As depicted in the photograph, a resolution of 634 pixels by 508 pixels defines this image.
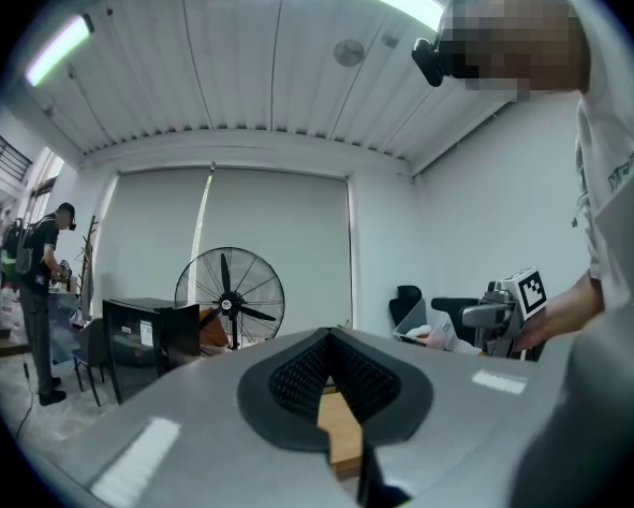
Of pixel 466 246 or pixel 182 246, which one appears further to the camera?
pixel 182 246

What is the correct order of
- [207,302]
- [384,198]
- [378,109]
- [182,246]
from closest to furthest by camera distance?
[207,302] < [378,109] < [182,246] < [384,198]

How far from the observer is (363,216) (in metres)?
1.76

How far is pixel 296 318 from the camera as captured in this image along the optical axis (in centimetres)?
161.1

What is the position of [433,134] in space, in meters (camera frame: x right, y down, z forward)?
(1.421, -1.482, 1.424)

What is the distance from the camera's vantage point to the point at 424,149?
1675mm

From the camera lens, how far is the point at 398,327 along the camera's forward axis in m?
1.41

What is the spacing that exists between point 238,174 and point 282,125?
0.78 meters

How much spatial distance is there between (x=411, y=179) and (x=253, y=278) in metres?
2.44

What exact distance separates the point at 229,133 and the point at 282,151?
2.302 feet

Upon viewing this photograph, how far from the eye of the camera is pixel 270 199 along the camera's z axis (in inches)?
70.35

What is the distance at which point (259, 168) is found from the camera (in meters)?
1.80

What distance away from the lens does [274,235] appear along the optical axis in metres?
1.72

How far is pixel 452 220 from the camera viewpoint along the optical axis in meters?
1.50

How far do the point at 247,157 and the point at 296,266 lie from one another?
4.686ft

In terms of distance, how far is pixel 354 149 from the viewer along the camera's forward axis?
179.8 cm

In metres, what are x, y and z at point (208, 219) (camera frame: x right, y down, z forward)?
(-1.204, -0.372, 1.612)

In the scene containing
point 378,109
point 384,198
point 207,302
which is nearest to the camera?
point 207,302

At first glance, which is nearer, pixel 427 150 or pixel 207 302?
pixel 207 302

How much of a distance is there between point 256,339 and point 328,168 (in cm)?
196.9

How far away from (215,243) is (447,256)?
2.61 m

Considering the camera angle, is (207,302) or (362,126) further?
(362,126)

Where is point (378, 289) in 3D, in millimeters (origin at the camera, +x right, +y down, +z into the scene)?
(644, 380, 1625)
